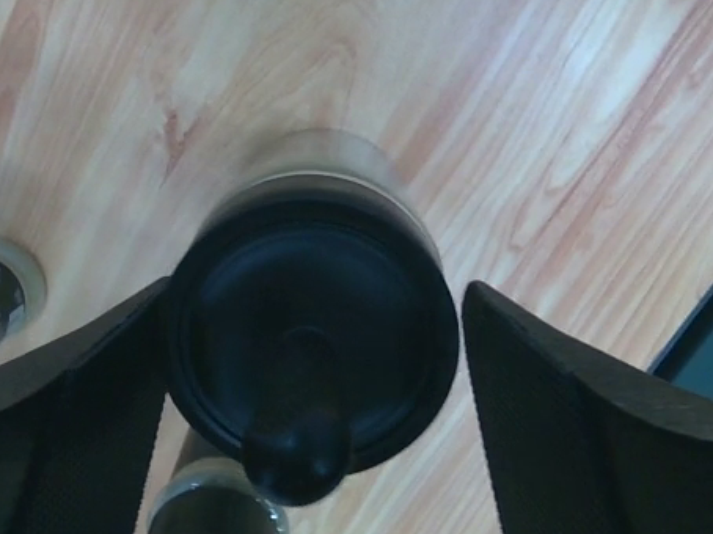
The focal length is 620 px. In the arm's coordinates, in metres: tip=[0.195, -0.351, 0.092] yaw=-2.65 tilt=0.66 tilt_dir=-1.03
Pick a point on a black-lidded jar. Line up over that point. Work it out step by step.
Black-lidded jar: at (311, 368)
Spot straight below the gripper: (320, 297)
Offset right in the image: about 0.000 m
Offset up in the image: about 0.004 m
Image right, in the arm's axes = (cos(yaw), sin(yaw)) = (cos(-2.65), sin(-2.65)) = (-0.882, -0.472)
Image up, in the arm's axes = (-sin(yaw), cos(yaw)) = (0.472, -0.882)
Move = offset right * image right + offset up * image up = 0.000 * (-0.882, -0.472) + 0.004 * (0.472, -0.882) = (0.002, -0.004) m
Target = tip + move = (0.195, -0.351) + (0.002, -0.004) = (0.197, -0.355) m
Length of the move = sqrt(0.002^2 + (-0.004)^2) = 0.004 m
Lined up already (within 0.02 m)? 0.004 < 0.02, so yes
